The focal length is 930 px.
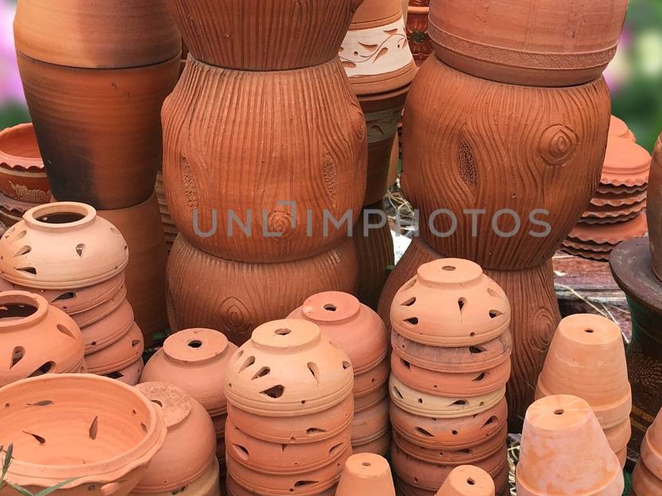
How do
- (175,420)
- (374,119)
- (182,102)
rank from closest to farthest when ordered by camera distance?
1. (175,420)
2. (182,102)
3. (374,119)

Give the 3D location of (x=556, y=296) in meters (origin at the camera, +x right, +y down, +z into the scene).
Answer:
(0.70, 0.15, 2.88)

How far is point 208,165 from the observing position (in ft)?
7.77

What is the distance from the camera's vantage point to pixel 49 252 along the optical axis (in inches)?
85.1

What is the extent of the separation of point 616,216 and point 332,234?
1.28 m

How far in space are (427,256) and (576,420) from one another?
798 mm

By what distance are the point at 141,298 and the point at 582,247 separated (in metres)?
1.57

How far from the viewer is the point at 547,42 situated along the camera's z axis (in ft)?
7.30

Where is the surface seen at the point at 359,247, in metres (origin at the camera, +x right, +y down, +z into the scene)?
(0.09, 0.00, 2.97)

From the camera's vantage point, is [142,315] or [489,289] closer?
[489,289]

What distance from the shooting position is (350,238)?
2.70 meters

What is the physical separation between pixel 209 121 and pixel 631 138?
6.18ft

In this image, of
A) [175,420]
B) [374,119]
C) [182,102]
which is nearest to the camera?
[175,420]

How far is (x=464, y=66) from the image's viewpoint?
2.37m

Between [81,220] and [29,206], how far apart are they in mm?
1152

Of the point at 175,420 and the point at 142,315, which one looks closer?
the point at 175,420

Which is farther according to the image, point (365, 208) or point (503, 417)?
point (365, 208)

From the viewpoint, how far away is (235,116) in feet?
7.61

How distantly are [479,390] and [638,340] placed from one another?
0.67m

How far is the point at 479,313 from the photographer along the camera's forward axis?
6.83 ft

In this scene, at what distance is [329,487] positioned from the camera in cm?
209

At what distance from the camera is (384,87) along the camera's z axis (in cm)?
277

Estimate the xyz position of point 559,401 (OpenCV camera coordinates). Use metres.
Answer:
(0.49, 0.33, 2.01)
